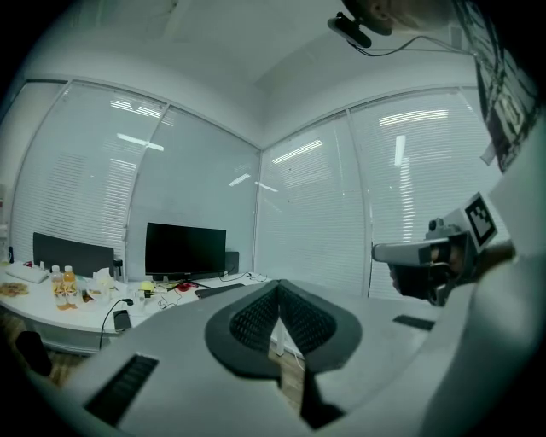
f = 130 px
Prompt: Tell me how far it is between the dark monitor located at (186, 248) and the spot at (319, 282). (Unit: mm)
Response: 1083

